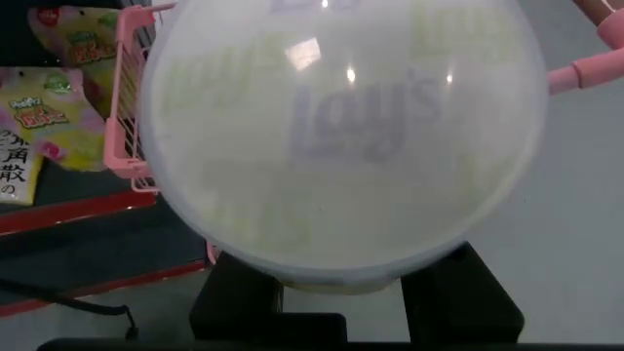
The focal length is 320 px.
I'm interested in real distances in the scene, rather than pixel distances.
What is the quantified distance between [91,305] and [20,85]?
2.348 feet

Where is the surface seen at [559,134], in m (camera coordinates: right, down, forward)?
(0.962, -0.165, 1.266)

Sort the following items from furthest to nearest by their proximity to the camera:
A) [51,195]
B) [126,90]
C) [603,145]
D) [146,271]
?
1. [603,145]
2. [146,271]
3. [51,195]
4. [126,90]

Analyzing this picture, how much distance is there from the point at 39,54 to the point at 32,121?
196 mm

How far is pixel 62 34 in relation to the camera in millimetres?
560

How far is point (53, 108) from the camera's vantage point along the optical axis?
1.647 ft

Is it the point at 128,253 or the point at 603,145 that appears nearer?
the point at 128,253

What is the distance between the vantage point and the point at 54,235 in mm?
938

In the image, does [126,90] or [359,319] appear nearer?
[126,90]

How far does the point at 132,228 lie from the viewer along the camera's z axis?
0.96 metres

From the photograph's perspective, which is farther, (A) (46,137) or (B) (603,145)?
(B) (603,145)

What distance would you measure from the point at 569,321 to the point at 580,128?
736 mm

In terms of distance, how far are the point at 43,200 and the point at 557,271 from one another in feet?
4.61

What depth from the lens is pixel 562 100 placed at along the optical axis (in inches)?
52.13

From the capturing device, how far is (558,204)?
3.815ft

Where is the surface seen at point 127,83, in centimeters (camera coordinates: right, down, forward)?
(-26.9, -13.6, 47.8)

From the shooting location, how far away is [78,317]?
0.96 meters

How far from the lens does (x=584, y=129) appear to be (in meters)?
1.29

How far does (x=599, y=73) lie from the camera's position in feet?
1.01

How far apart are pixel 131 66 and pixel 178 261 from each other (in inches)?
23.97

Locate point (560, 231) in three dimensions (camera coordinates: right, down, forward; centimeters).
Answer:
(86.0, 19.0, 112.7)

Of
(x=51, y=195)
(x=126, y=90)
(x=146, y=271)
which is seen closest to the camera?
(x=126, y=90)

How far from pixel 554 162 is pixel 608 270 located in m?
0.40
